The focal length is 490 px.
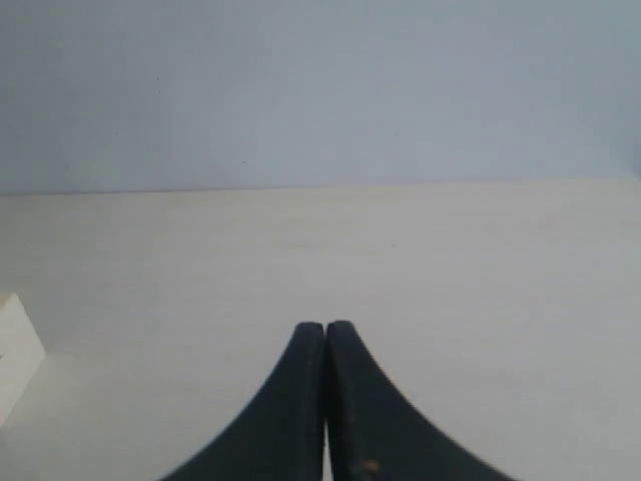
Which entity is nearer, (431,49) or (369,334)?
(369,334)

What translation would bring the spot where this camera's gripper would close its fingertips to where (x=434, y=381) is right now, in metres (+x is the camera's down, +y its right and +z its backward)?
(0.100, 0.095, -0.294)

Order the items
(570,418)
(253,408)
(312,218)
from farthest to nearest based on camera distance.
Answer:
(312,218), (570,418), (253,408)

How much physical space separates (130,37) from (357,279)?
0.38 meters

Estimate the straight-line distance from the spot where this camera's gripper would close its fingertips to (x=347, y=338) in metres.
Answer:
0.02

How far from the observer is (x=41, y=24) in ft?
1.88

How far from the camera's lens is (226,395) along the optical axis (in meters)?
0.41

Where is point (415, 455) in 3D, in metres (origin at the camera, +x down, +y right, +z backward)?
(0.031, 0.013, -0.066)

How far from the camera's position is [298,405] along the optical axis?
8.1 centimetres

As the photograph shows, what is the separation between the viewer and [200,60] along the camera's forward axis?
23.18 inches

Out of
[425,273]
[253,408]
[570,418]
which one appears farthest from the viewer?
[425,273]

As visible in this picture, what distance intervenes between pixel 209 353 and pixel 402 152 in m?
0.36

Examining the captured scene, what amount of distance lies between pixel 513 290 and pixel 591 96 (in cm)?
26.9

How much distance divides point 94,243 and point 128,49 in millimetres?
234

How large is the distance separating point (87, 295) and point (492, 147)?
512 mm

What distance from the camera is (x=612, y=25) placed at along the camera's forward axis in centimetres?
54.1

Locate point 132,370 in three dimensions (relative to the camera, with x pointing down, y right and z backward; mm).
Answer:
(132, -165, -440)

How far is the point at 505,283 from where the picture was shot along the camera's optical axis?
50.7 centimetres

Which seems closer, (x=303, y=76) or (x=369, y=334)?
(x=369, y=334)

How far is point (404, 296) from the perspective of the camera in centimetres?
49.9

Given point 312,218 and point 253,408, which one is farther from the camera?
point 312,218

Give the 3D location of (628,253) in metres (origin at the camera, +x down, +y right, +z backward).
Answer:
(0.035, 0.333, -0.536)

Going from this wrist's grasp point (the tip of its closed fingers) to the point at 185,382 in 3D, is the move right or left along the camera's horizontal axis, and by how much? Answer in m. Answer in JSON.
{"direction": "left", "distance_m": 0.116}

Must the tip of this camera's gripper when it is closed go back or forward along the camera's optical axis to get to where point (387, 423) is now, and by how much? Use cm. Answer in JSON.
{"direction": "back", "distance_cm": 4.5}

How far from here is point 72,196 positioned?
0.70 meters

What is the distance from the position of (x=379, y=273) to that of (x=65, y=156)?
46.0 centimetres

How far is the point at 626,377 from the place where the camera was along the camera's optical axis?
40.8 centimetres
